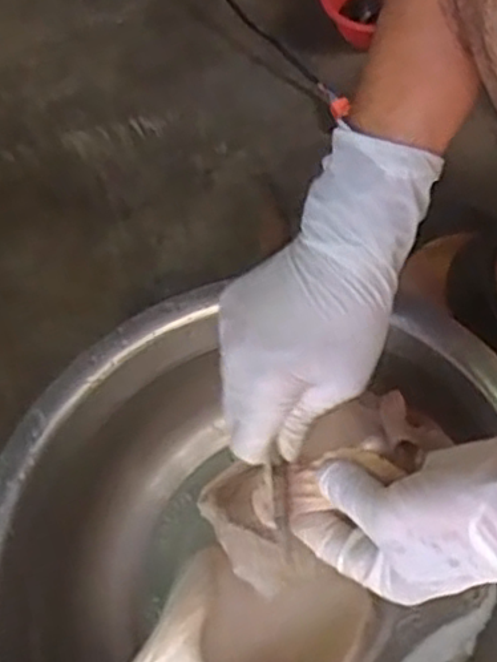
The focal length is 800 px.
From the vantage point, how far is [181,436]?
0.573 m

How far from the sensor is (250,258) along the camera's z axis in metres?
0.697

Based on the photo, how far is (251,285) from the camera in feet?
1.446

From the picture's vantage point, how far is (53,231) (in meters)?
0.744

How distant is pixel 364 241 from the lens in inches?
15.94

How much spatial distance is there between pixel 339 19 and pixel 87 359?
46.7cm

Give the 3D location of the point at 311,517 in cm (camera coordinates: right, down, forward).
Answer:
(3.5, 9.6, 44.5)

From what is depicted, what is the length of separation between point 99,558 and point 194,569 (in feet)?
0.239

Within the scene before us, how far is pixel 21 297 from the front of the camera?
0.720 meters

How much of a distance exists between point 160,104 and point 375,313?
0.470 meters

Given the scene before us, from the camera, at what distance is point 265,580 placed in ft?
1.646

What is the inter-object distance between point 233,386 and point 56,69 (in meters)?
0.564

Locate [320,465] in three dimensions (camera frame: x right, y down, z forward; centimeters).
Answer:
(4.0, 6.9, 44.4)

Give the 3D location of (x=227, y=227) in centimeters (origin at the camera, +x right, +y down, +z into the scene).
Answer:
(-1.7, -9.4, 71.5)

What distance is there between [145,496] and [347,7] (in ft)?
1.840

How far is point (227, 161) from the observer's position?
0.752 metres

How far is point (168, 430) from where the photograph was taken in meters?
0.568
